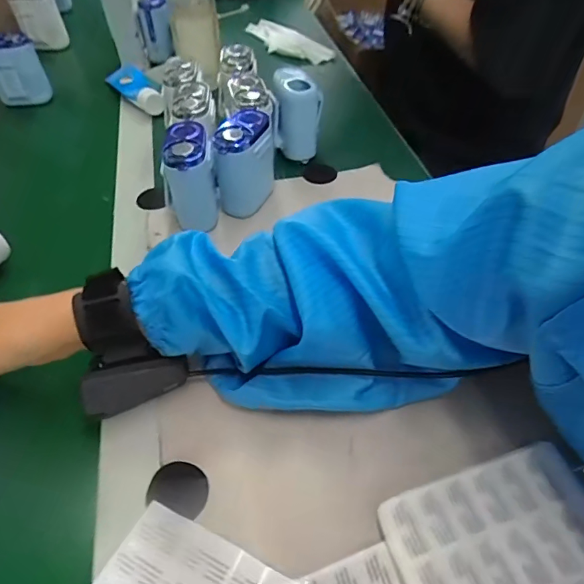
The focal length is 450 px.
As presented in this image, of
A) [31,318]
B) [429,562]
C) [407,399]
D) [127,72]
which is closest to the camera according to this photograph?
[429,562]

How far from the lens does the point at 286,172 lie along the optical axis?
0.510 metres

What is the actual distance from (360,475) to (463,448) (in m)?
0.070

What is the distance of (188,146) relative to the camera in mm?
392

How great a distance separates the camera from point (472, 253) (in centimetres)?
23.0

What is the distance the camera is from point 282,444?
30.0 cm

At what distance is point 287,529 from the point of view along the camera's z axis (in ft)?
0.861

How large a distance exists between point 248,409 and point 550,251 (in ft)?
0.685

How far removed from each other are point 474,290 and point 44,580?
50.1 centimetres

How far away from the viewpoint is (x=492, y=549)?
0.813 feet

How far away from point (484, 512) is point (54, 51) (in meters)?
0.922

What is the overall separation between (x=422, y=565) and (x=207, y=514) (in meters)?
0.124

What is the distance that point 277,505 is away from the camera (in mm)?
273

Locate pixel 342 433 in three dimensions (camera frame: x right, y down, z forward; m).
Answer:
(0.034, 0.095, 0.303)

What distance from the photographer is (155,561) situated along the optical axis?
252 mm

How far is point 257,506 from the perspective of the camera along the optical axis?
27.3 cm

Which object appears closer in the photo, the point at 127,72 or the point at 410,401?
the point at 410,401

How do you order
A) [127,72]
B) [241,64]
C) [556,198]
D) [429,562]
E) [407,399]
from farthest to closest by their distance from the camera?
[127,72]
[241,64]
[407,399]
[429,562]
[556,198]

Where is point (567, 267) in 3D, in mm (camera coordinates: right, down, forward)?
(119, -11, 193)

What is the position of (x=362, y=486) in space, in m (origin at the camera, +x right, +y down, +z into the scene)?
(0.044, 0.121, 0.281)

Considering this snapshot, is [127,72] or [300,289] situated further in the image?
[127,72]

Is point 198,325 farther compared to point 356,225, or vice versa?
point 356,225

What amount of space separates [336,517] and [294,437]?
5.6cm
